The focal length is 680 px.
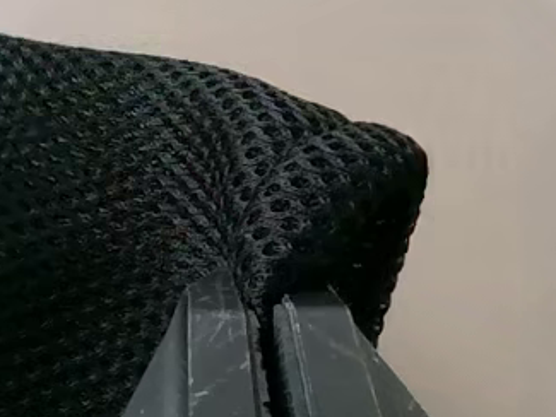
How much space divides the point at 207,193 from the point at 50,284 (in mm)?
27

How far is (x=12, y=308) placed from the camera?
0.088 m

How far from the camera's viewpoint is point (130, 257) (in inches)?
3.87

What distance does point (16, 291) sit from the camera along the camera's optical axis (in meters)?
0.089

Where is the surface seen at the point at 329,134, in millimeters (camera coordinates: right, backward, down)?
(6, -92, -10)

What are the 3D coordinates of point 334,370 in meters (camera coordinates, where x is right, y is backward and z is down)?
(0.005, -0.065, 0.016)

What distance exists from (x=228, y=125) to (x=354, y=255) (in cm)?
2.9

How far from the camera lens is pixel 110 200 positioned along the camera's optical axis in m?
0.101

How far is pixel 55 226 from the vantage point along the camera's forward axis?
0.314 feet

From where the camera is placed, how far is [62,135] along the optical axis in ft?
0.339

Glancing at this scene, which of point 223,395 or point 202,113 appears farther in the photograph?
point 202,113

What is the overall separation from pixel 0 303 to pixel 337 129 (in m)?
0.052

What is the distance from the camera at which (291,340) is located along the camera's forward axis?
0.069 m

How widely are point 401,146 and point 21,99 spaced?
0.058m

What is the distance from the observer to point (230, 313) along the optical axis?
71 mm

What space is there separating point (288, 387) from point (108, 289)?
0.137 ft

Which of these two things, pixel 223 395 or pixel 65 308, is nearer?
pixel 223 395

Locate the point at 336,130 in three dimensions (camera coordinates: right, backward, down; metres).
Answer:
(0.007, -0.093, -0.010)

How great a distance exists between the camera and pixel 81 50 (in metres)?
0.121
